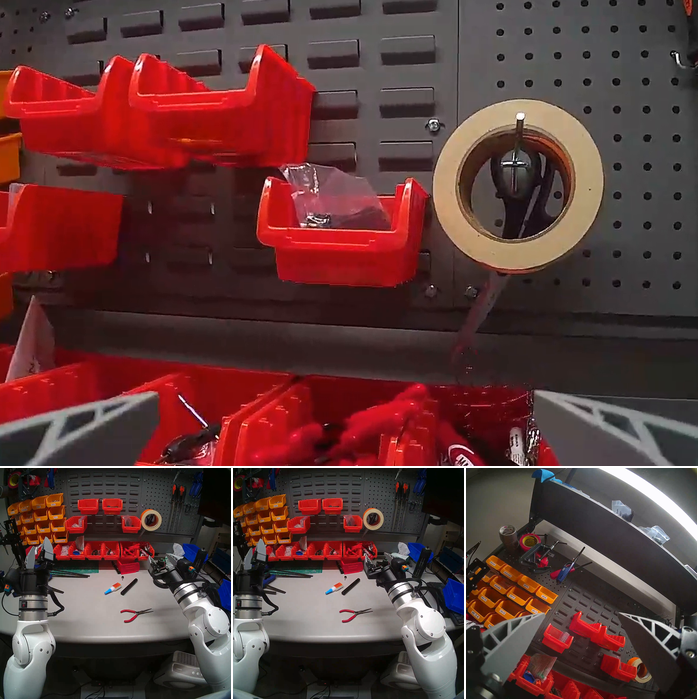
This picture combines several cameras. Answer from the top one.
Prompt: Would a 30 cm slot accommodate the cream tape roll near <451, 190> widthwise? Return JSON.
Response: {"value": true}

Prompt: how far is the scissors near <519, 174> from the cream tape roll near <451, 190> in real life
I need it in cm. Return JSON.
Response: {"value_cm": 8.0}

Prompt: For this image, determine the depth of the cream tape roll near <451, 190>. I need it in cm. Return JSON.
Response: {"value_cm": 40.4}

